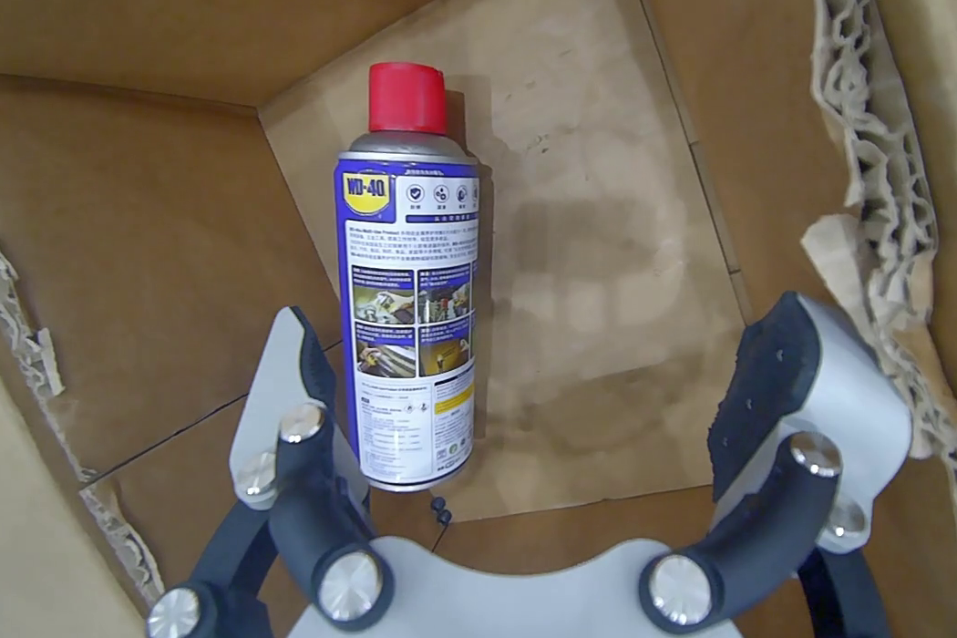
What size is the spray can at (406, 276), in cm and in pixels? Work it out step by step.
Real size: about 19.3 cm
Edge pixels: (406, 63), (406, 490)
Size in the image = 490 - 63 = 427 px
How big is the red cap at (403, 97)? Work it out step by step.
Real size: about 3.1 cm
Edge pixels: (369, 97), (445, 99)
Size in the image = sqrt((445 - 369)^2 + (99 - 97)^2) = 76 px
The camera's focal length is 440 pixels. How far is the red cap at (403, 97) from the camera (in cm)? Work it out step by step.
Depth = focal length * real size / size in the image = 440 * 3.1 / 76 = 17.9 cm
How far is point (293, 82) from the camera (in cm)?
23.3
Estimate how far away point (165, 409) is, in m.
0.16
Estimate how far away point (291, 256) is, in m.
0.24
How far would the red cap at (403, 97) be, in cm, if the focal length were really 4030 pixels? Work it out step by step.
Depth = focal length * real size / size in the image = 4030 * 3.1 / 76 = 164.4 cm
